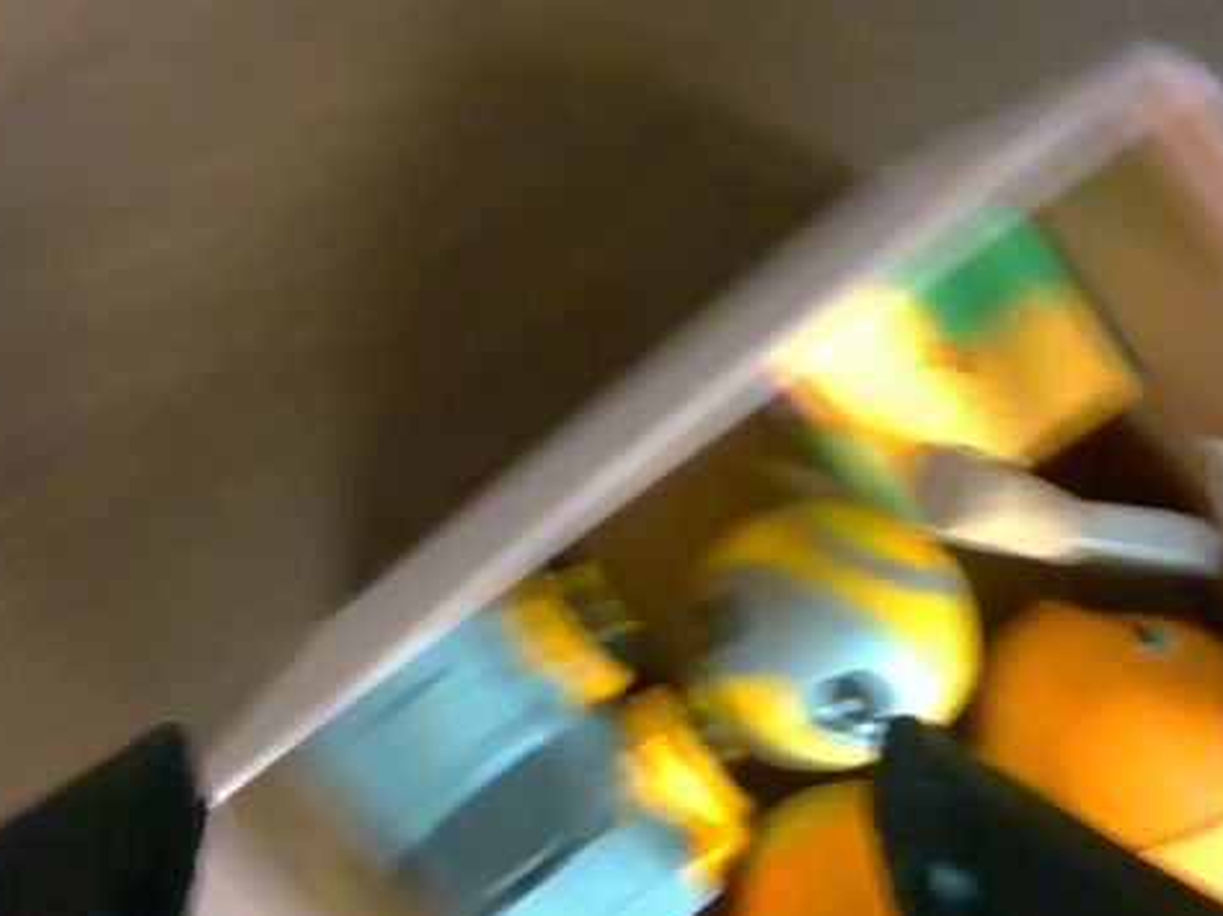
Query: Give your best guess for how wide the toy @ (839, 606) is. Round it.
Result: 6 cm
